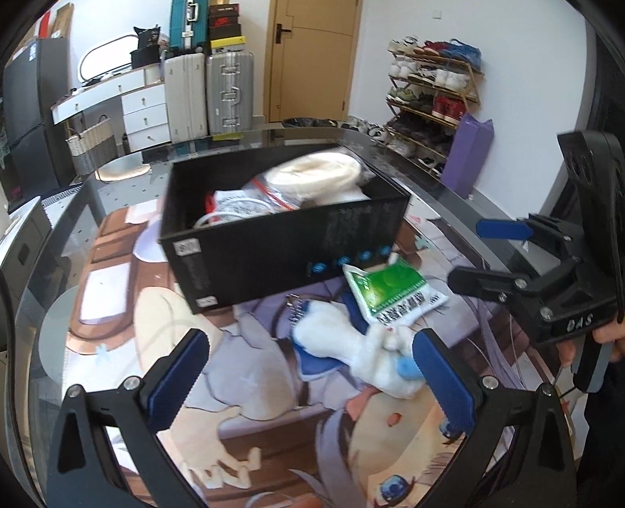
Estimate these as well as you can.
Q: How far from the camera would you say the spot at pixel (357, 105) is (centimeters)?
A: about 215.0 centimeters
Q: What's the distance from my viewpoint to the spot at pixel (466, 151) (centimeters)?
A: about 107.5 centimeters
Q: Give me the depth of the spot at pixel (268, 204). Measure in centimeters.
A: about 19.6 centimeters
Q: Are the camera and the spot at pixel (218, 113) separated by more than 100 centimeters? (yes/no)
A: yes
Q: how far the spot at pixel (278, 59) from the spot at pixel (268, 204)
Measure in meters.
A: about 2.276 meters
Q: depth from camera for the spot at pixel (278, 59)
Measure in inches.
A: about 65.7 inches
